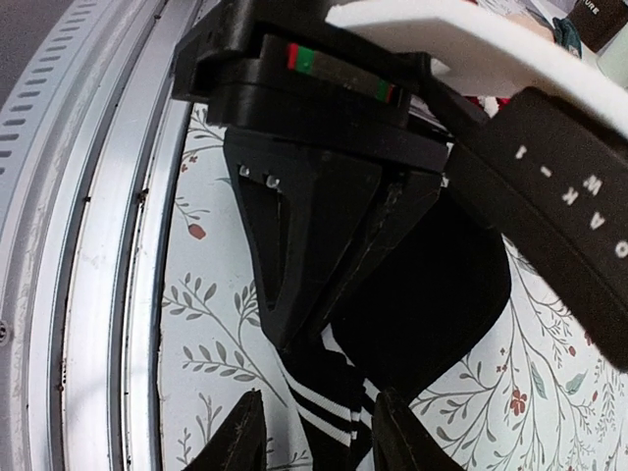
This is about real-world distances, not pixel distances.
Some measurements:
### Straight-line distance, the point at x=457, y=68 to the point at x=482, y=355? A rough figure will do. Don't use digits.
One hundred forty-eight millimetres

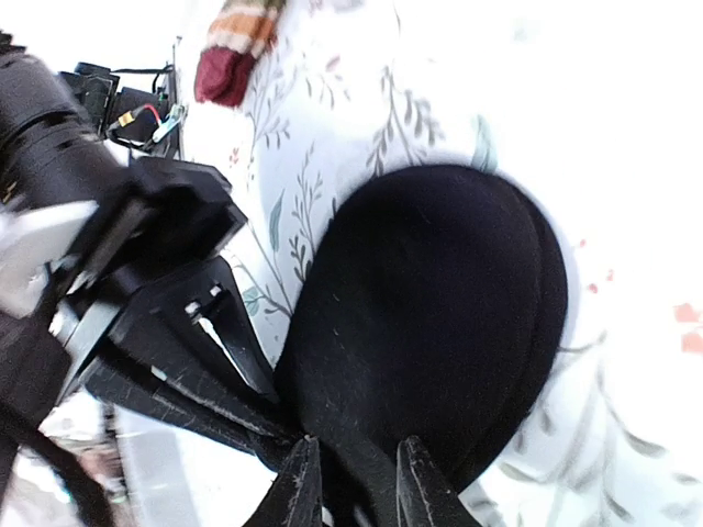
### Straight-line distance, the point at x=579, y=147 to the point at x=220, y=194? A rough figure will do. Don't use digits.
One hundred eleven millimetres

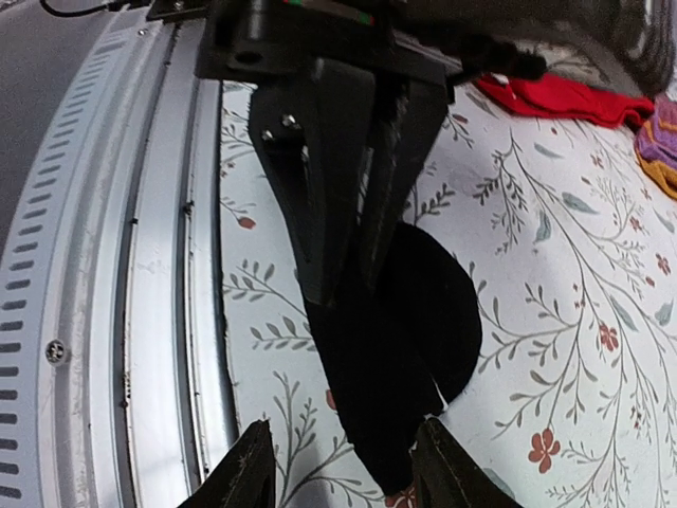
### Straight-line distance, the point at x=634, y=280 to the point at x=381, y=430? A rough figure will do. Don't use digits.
One hundred eighty-two millimetres

